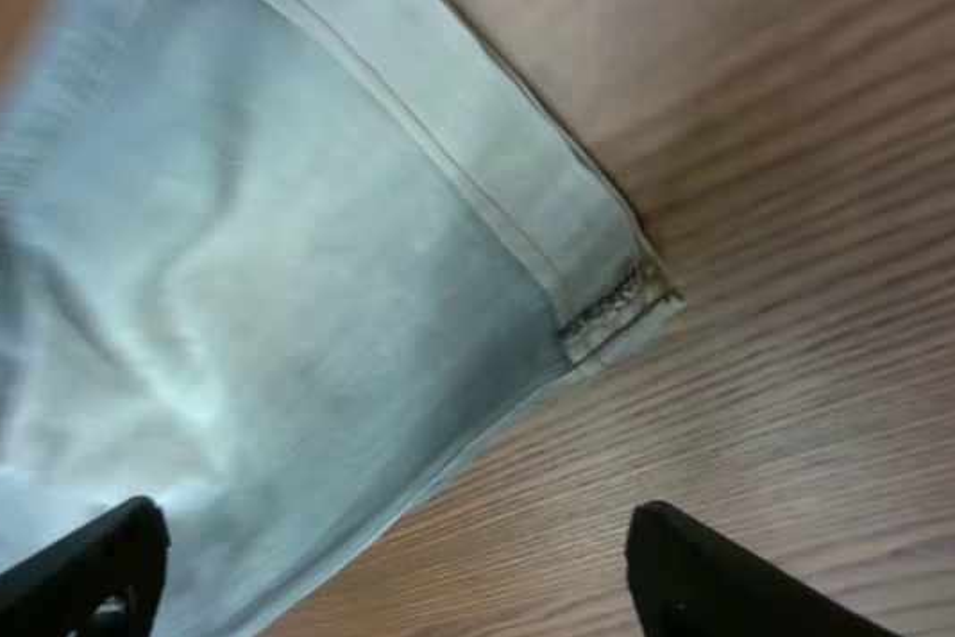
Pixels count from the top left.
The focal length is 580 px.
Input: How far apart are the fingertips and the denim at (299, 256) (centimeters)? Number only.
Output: 15
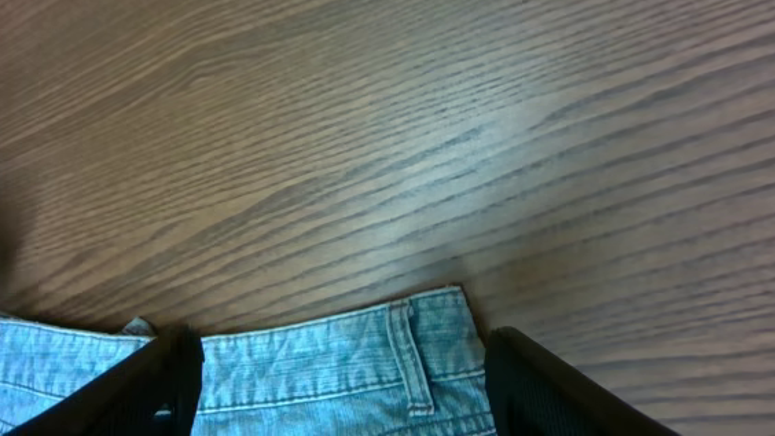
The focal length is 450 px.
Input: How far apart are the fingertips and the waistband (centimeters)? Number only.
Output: 14
